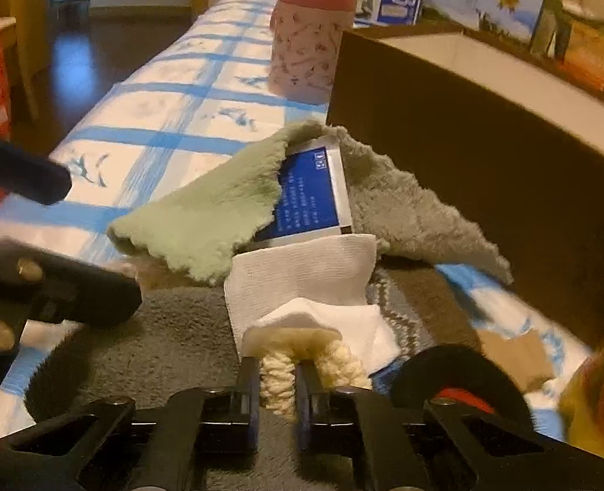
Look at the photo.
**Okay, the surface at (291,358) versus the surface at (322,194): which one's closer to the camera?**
the surface at (291,358)

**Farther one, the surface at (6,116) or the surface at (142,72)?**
the surface at (6,116)

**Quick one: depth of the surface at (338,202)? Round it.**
roughly 20 cm

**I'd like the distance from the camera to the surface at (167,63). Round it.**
roughly 51 cm

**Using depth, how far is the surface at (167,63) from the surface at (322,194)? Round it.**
roughly 42 cm

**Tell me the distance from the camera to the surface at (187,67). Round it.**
roughly 50 cm

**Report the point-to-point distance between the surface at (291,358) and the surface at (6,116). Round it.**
roughly 74 cm

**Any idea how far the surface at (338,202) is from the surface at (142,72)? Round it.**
roughly 41 cm

